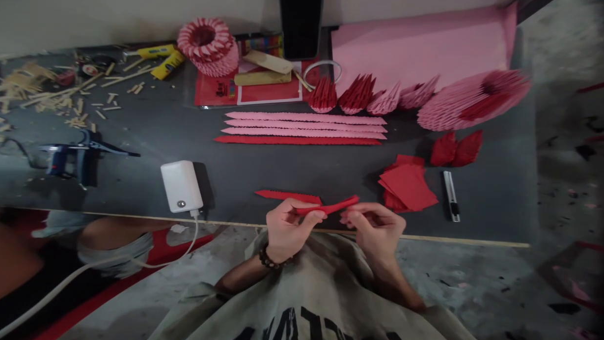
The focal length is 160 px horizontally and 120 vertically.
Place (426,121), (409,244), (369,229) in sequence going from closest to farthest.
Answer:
1. (369,229)
2. (426,121)
3. (409,244)

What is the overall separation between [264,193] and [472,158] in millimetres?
407

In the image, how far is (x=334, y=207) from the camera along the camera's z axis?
24.6cm

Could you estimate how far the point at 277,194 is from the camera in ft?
1.11

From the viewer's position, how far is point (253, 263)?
0.920 ft

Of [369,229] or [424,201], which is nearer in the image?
[369,229]

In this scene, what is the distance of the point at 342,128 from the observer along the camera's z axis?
34.6 centimetres

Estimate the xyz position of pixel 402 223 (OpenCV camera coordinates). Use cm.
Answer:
(15.3, 11.1, 25.7)

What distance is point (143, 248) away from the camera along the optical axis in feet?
1.67

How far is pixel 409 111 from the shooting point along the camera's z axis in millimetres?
353

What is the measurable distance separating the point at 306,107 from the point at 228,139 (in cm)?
20.2

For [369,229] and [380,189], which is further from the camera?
[380,189]

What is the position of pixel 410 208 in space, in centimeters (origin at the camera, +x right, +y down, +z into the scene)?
(20.4, 9.7, 31.9)

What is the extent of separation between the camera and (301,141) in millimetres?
345

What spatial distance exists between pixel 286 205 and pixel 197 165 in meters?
0.27

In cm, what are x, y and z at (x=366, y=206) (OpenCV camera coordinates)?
(9.9, 7.7, 25.7)

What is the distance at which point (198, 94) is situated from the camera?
0.36m

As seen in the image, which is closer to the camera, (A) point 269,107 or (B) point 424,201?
(B) point 424,201

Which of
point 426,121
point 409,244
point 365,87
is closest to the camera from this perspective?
point 365,87

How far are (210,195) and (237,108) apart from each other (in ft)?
0.93

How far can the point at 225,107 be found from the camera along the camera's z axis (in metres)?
0.36

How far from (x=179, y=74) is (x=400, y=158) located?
0.59 metres

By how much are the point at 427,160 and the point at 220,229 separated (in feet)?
4.05
